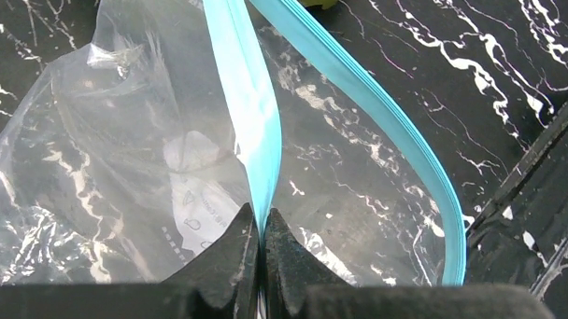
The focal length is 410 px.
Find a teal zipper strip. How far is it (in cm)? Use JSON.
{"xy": [246, 78], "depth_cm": 12.2}
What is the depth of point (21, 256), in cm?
28.0
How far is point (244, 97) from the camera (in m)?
0.12
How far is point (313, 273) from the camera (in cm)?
8.6
